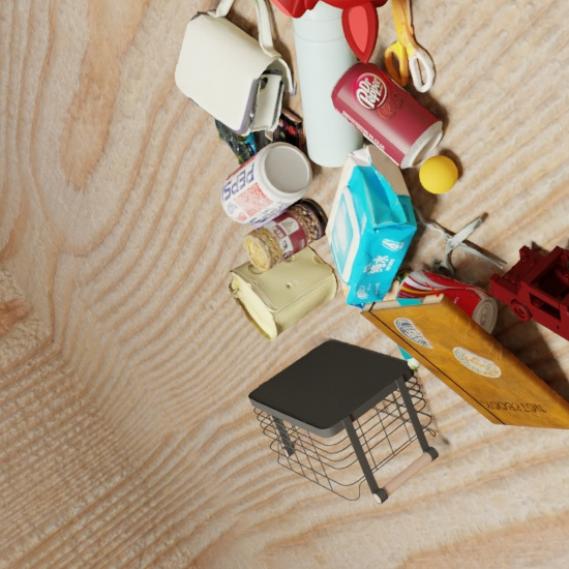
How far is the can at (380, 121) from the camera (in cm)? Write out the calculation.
Opposite edges: (341, 76), (435, 155)
True size across the view ≈ 12.7 cm
Apparent size = √((435 - 341)² + (155 - 76)²) = 123 px
Focal length ≈ 950 px
Distance from the camera = focal length · true size / apparent size = 950 · 12.7 / 123 = 98.1 cm
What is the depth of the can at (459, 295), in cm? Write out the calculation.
Opposite edges: (400, 282), (498, 314)
True size across the view ≈ 11.6 cm
Apparent size = √((498 - 400)² + (314 - 282)²) = 103 px
Distance from the camera = focal length · true size / apparent size = 950 · 11.6 / 103 = 107.0 cm
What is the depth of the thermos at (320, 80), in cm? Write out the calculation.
Opposite edges: (321, 1), (334, 167)
True size across the view ≈ 18.2 cm
Apparent size = √((334 - 321)² + (167 - 1)²) = 167 px
Distance from the camera = focal length · true size / apparent size = 950 · 18.2 / 167 = 103.5 cm
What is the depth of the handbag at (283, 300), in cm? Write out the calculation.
Opposite edges: (244, 311), (321, 258)
True size across the view ≈ 13.2 cm
Apparent size = √((321 - 244)² + (311 - 258)²) = 93 px
Distance from the camera = focal length · true size / apparent size = 950 · 13.2 / 93 = 134.8 cm
